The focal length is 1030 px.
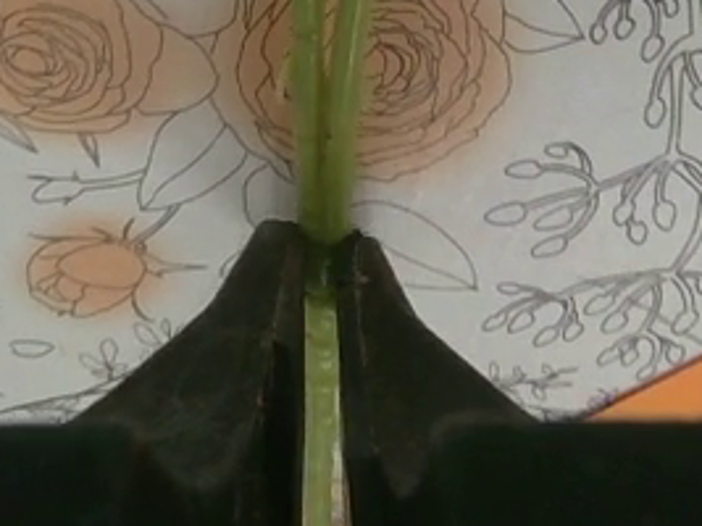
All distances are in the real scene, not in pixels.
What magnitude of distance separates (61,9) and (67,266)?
46 mm

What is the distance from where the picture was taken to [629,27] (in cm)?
13.4

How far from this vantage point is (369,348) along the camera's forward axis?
99 mm

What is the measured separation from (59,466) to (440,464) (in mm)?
15

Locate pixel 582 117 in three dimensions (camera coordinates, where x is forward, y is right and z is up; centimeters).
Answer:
(14.3, 3.2, 2.0)

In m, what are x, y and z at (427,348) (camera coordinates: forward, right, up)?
(0.100, 0.007, -0.008)

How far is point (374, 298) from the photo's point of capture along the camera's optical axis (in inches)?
4.51

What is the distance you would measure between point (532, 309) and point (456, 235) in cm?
2.1

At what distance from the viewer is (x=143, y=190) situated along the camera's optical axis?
0.491 feet

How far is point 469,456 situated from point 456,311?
12.9 cm

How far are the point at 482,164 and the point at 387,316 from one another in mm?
47

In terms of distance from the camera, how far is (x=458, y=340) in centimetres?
17.3

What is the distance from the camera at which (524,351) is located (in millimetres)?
175

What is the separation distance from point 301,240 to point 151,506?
0.10 metres

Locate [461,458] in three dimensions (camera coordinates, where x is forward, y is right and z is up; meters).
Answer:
(0.041, 0.004, -0.007)

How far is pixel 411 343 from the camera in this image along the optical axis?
0.10 m

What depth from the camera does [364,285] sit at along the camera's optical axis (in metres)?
0.12

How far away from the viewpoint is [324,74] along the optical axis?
0.14 meters
